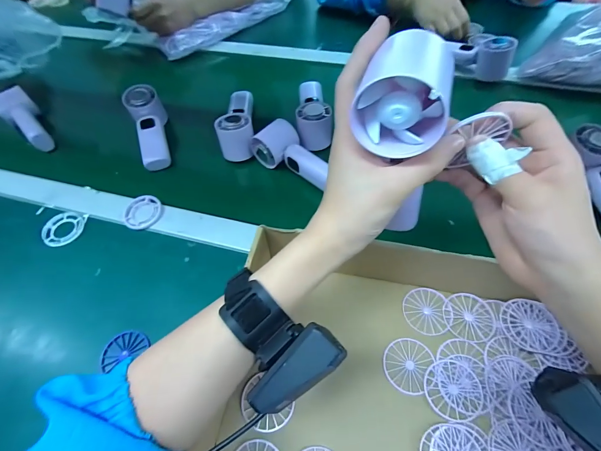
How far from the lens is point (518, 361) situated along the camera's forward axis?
0.29m

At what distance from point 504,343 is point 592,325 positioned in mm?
126

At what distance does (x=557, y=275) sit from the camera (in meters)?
0.19

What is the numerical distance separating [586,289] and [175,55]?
2.498 feet

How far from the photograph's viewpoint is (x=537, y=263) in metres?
0.20

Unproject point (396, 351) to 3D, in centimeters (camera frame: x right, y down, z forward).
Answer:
(9.7, 12.8, 31.0)

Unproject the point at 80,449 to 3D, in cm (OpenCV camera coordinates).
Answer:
(-11.6, 11.8, 16.1)

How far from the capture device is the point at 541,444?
25.6 cm

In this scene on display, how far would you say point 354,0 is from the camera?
674 millimetres

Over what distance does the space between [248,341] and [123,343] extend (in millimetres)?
209

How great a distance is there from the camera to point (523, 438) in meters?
0.26

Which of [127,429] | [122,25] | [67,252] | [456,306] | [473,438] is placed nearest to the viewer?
[127,429]

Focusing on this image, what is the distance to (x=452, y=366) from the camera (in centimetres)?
29.6

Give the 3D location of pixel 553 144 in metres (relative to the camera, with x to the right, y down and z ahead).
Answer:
(0.165, -0.053, 0.200)

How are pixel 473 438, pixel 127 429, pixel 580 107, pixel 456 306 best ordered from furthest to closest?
1. pixel 580 107
2. pixel 456 306
3. pixel 473 438
4. pixel 127 429

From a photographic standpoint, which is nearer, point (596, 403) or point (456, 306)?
point (596, 403)

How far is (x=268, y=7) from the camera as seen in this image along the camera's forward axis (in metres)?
0.73

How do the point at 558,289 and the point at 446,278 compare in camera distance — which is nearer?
the point at 558,289

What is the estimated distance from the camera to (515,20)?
734mm

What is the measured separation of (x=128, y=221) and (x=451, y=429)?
0.44 metres

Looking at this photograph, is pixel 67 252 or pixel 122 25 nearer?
pixel 67 252

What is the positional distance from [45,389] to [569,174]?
0.36 metres

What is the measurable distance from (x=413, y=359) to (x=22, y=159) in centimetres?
67.5
